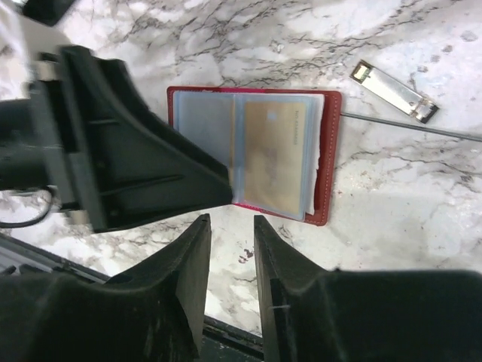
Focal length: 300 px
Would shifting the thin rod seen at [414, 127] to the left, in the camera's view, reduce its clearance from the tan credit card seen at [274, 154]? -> Yes
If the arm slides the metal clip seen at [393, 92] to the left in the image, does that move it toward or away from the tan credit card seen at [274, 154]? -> Toward
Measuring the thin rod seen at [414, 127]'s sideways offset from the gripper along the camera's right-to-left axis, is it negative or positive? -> Negative
